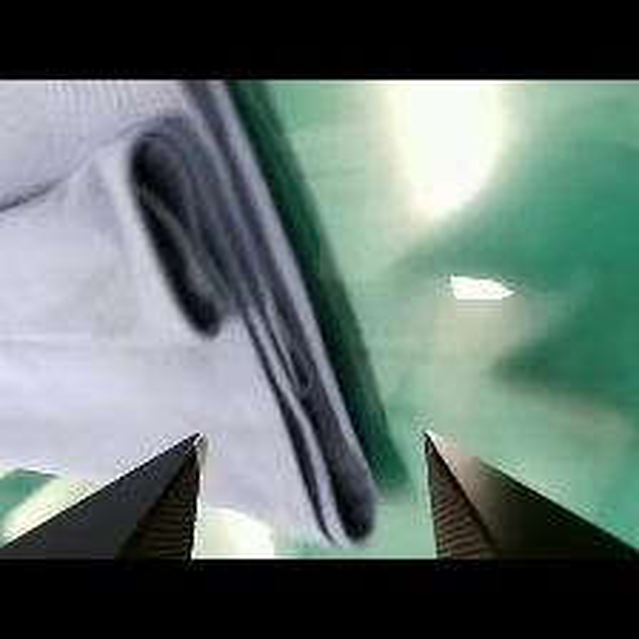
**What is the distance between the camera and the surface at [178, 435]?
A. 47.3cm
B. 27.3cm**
B

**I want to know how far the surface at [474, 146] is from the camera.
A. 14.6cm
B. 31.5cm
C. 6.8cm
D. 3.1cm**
A

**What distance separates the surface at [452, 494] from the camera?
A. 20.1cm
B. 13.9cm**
B

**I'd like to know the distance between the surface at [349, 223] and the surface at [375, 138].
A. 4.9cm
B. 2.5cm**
B

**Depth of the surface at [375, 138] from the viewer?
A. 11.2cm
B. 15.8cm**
B

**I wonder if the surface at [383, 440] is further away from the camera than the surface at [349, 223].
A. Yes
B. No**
A

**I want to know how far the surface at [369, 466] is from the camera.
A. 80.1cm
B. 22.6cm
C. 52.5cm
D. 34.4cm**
B

